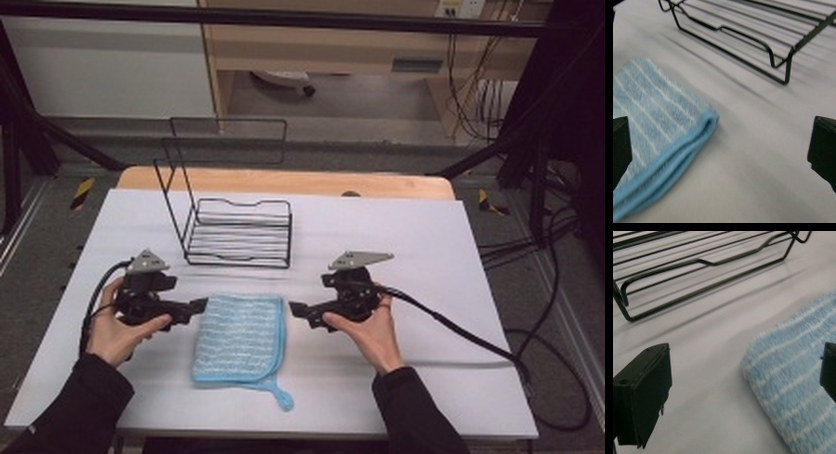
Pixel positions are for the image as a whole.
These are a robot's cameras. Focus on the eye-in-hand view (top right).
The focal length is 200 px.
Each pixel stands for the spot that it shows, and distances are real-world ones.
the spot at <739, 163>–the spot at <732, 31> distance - 19 cm
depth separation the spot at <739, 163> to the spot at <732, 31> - 11 cm
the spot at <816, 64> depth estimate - 22 cm
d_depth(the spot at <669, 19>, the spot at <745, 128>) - 15 cm
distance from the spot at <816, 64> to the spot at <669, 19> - 25 cm
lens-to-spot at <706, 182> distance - 16 cm
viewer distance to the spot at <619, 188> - 15 cm
